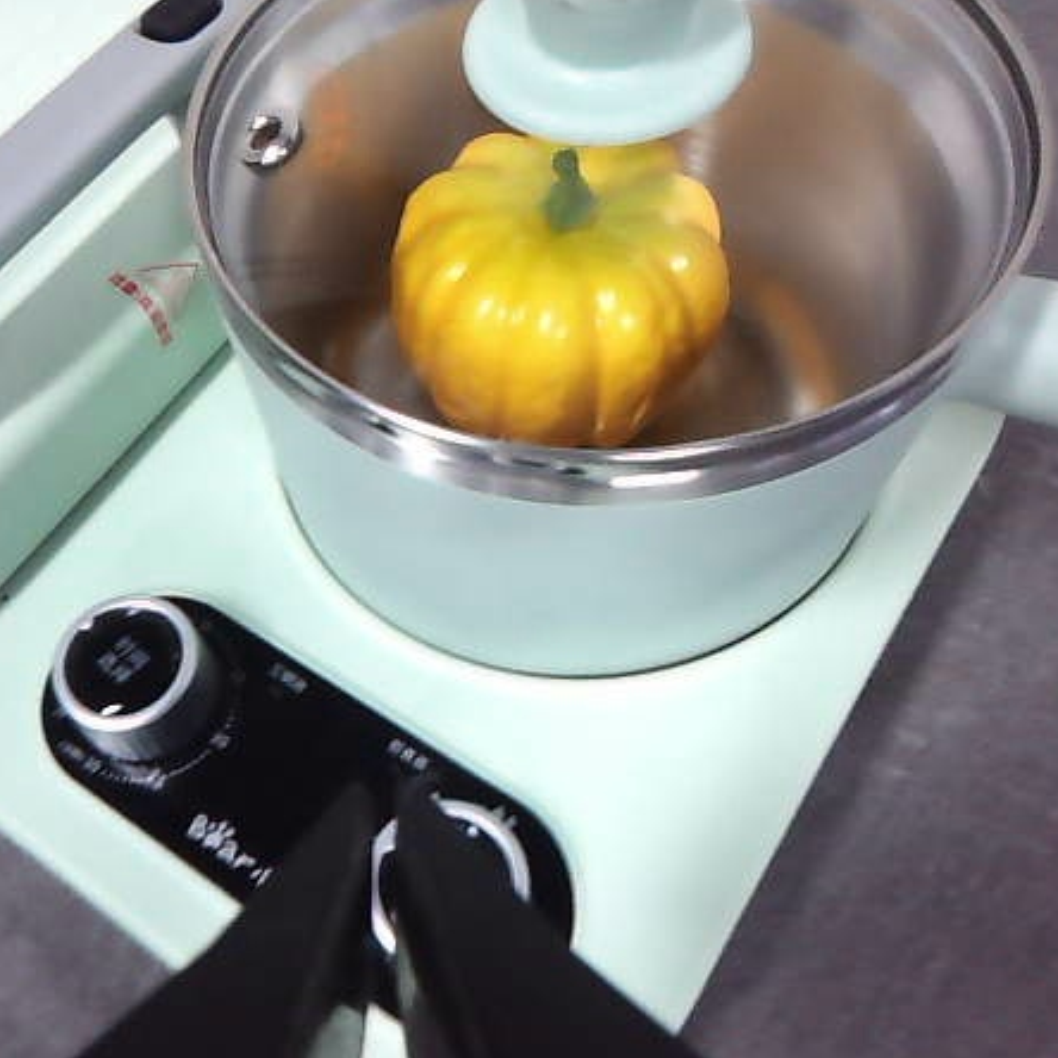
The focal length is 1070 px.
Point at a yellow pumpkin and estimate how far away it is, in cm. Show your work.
Pixel: (558, 270)
Endpoints: (393, 282), (729, 299)
Span in the image = √((729 - 393)² + (299 - 282)²) = 336 px
Real span ≈ 7.7 cm
Depth = focal length × real span / span in the image = 1070 × 7.7 / 336 = 24.5 cm
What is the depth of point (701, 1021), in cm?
26.3
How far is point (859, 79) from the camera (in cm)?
22.6
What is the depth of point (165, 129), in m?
0.283
